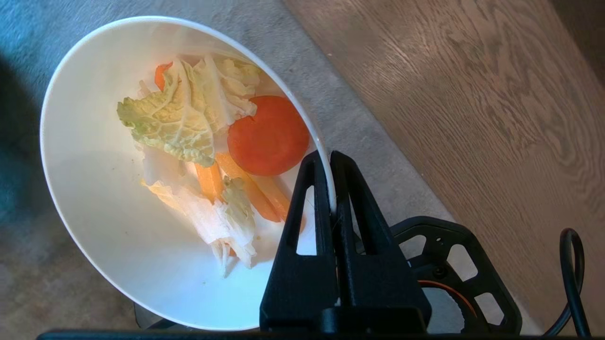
[INFO] which nearer point (21, 257) vs point (18, 59): point (18, 59)
[INFO] point (396, 105) z distance from camera (centimetres): 72.3
[INFO] point (294, 52) to point (396, 105) straight line (centimetres): 27.1
[INFO] point (477, 37) depth (from camera) (centimetres): 67.2
[INFO] point (294, 52) camera range (centimetres): 69.6
